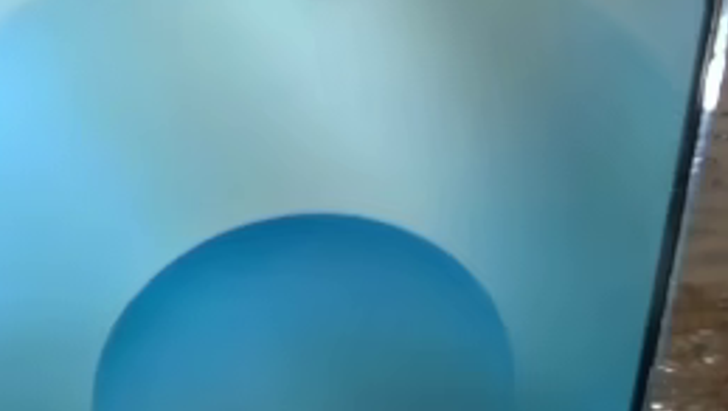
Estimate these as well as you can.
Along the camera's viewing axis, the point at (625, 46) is 7.9 cm out.
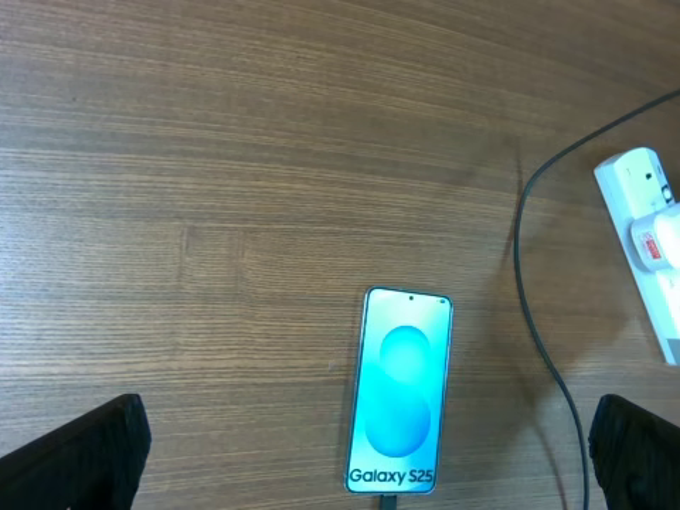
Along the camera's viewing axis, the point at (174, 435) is 30.1 cm out.
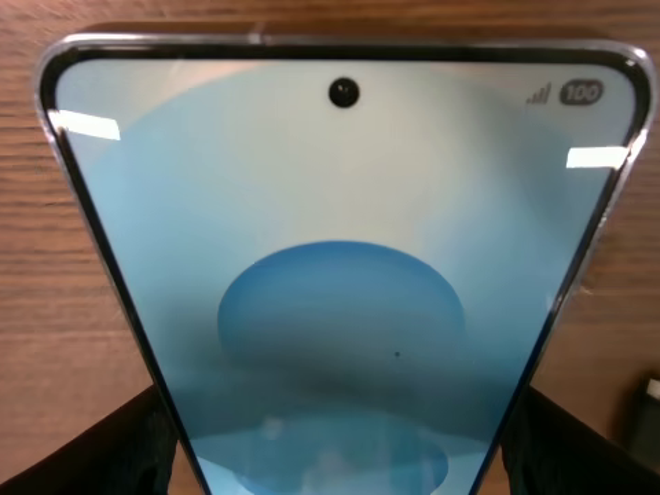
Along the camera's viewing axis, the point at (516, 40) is 8.6 cm out.
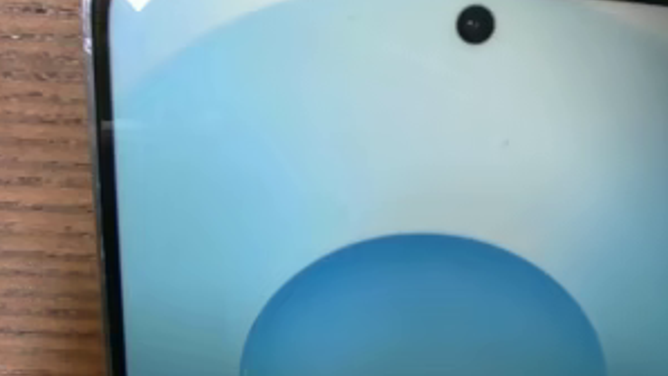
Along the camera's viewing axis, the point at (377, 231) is 7.3 cm out.
